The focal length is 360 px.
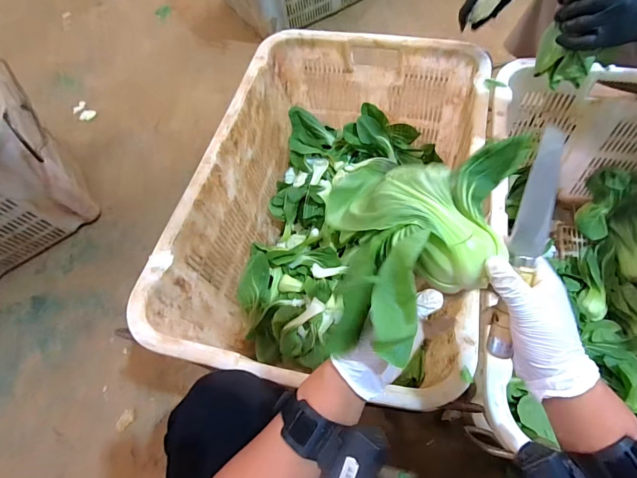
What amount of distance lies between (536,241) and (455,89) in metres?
0.56

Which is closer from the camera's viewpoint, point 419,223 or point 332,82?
point 419,223

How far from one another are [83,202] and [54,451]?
1.860 ft

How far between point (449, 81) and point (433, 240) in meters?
0.59

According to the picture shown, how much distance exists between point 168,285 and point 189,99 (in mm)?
893

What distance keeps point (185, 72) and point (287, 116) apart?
24.96 inches

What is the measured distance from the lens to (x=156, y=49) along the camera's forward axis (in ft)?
4.55

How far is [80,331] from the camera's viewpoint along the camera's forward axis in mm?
910

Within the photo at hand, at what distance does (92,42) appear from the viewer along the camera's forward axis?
1499mm

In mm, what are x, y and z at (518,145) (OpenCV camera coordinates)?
(175, -82, 296)

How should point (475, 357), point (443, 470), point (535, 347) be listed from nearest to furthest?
1. point (535, 347)
2. point (475, 357)
3. point (443, 470)

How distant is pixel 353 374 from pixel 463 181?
19.5cm

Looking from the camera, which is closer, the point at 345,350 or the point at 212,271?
the point at 345,350

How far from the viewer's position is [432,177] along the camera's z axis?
30.5 centimetres

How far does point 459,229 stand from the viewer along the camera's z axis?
0.913 ft

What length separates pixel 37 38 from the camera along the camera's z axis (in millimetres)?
1507

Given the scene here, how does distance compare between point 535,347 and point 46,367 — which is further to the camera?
point 46,367

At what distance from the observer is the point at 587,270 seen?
0.72 metres

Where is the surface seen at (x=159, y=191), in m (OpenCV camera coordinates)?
(-0.454, -0.137, 1.099)

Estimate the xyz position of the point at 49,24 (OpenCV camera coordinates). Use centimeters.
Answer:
(-105.6, -85.1, 155.1)

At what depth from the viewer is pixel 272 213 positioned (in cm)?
87.3

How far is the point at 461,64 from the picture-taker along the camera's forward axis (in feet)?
2.27

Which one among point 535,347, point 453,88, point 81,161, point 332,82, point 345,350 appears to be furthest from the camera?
point 81,161
